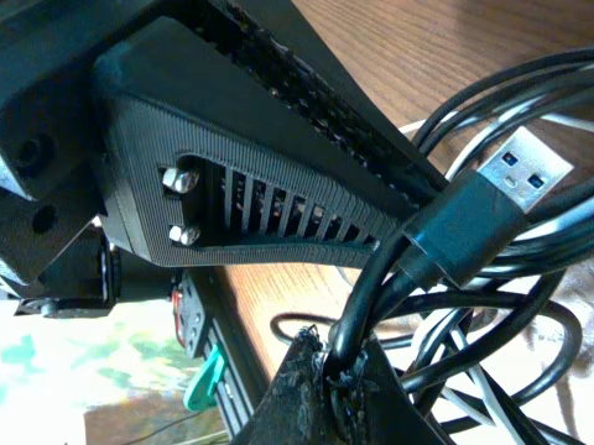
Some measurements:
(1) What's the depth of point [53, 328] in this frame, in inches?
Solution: Around 47.5 inches.
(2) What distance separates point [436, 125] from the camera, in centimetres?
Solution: Around 16.0 centimetres.
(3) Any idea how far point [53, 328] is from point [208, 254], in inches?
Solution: Around 52.2 inches.
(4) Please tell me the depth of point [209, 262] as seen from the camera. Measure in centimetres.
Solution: Around 11.0 centimetres.
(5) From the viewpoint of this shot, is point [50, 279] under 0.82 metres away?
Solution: Yes.
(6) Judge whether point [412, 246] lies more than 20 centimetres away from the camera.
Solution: No.
